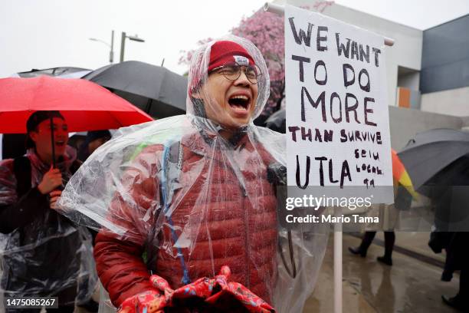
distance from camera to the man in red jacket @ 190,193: 1037 mm
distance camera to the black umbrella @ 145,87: 2217 mm
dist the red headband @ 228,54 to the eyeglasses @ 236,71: 52 mm
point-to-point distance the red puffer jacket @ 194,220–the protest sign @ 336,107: 522 mm
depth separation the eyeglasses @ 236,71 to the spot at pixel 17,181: 425 mm
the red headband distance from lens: 1104 mm
